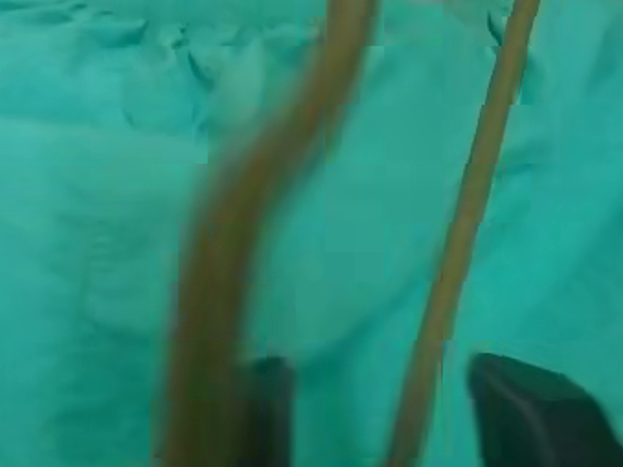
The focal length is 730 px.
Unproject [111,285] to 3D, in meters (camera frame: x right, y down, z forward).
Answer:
(-0.036, 0.010, 0.131)

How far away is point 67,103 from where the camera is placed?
6.28 inches

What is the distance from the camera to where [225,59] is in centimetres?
16.3

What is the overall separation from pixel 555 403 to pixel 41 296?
0.093 m

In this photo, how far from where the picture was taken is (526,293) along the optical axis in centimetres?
14.2

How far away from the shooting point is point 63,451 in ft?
0.393

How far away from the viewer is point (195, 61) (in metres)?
0.164

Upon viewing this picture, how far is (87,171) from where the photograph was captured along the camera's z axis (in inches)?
5.52

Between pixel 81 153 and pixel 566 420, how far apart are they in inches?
4.10

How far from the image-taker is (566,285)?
14.6 cm

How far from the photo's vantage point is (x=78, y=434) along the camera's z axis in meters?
0.121

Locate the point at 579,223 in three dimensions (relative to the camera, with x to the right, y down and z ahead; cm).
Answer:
(5.7, -0.2, 15.3)

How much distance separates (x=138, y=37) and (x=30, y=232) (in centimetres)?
5.9

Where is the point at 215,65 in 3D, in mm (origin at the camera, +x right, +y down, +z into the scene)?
(-21, -36, 163)

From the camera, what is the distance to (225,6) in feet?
0.553

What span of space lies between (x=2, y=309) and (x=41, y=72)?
0.196 feet
